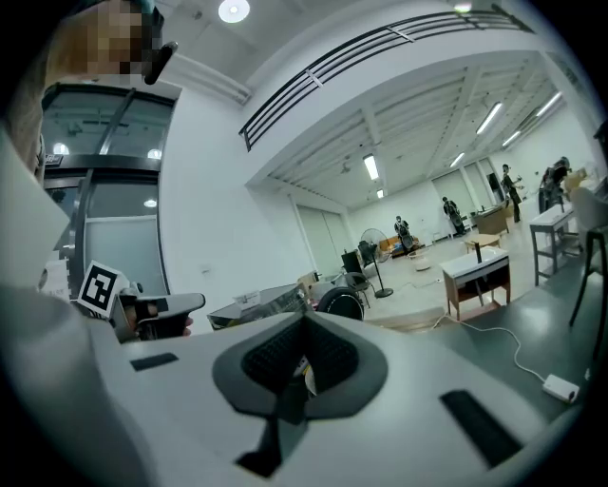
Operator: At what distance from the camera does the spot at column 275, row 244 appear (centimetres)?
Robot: 221.4 cm
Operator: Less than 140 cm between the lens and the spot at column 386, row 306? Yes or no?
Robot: no
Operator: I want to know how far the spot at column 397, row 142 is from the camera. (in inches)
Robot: 90.5 in
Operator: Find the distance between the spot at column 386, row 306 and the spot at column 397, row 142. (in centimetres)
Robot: 324.5 cm
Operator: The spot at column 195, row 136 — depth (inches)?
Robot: 60.0 in
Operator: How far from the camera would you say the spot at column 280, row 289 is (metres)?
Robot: 1.054 m
